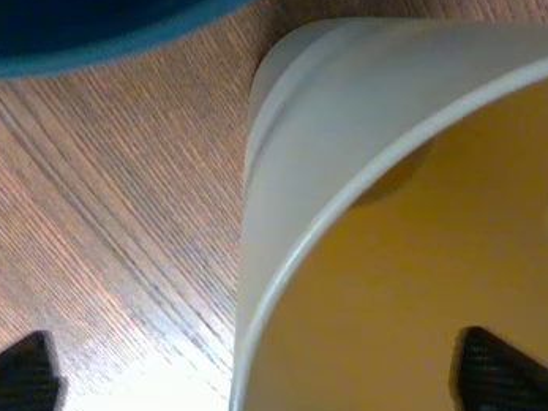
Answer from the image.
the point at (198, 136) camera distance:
22 centimeters
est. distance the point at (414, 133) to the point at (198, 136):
18 centimeters
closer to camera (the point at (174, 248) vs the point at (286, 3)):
the point at (286, 3)
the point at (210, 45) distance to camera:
20 centimeters
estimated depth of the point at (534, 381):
7 centimeters
